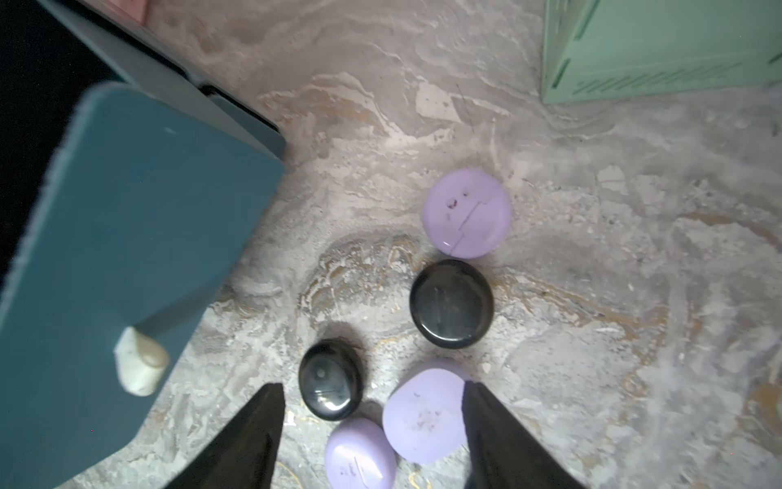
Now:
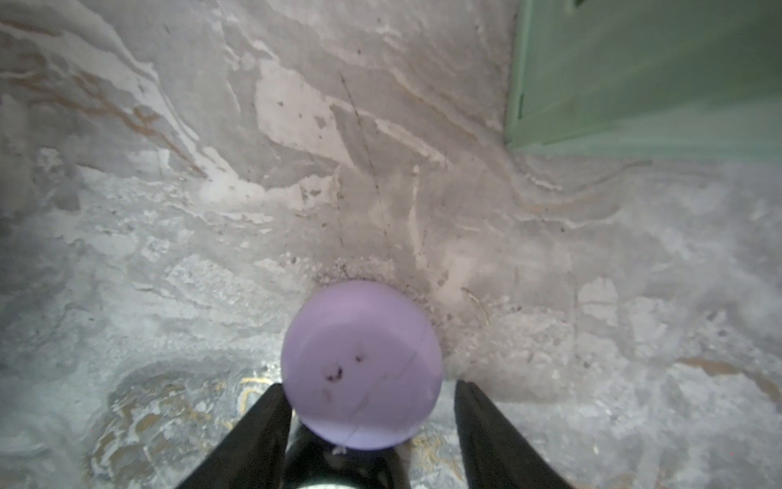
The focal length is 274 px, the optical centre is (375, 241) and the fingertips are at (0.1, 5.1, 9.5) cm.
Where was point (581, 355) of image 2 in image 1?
[606, 215]
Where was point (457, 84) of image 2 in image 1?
[514, 78]
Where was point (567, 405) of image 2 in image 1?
[602, 252]
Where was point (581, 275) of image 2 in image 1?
[597, 165]
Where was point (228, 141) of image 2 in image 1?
[401, 118]
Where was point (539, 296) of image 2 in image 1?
[572, 180]
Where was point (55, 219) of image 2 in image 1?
[316, 162]
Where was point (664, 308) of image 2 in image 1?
[659, 180]
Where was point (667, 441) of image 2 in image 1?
[688, 279]
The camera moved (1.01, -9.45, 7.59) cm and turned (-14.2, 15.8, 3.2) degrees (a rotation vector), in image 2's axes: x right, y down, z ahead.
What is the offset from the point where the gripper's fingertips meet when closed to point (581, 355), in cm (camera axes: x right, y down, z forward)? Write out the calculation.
Same point in image 1: (606, 215)
Lens distortion: small
Without the rotation = (606, 215) rotated by (14.2, -15.8, -3.2) degrees = (504, 144)
Shift in y = 144 - 355 = -211 px
Pixels from centre = 144 - 241 = -97 px
Depth = (focal length * move down - pixels from centre * move ahead) / shift = (274 * (-9.45) - (-97) * 7.59) / (-211) = (-2589.3 - (-736.23)) / (-211) = -1853.07 / (-211) = 8.8 cm
Right of the camera: about 6.6 cm
Down from the camera: about 3.4 cm
From the fingertips = (right, down, depth) - fingertips = (6.6, 3.4, 8.8) - (0.1, 5.1, 9.5) = (6.5, -1.7, -0.7) cm
Would the fingertips close on that exact spot? no
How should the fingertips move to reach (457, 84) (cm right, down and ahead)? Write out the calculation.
Same point in image 1: (514, 78)
Lens distortion: small, but non-square pixels can throw off triangulation
Estimated depth: about 8.0 cm
Right of the camera: about 2.4 cm
Down from the camera: about -4.3 cm
From the fingertips = (right, down, depth) - fingertips = (2.4, -4.3, 8.0) - (0.1, 5.1, 9.5) = (2.3, -9.4, -1.5) cm
Would the fingertips close on that exact spot? no
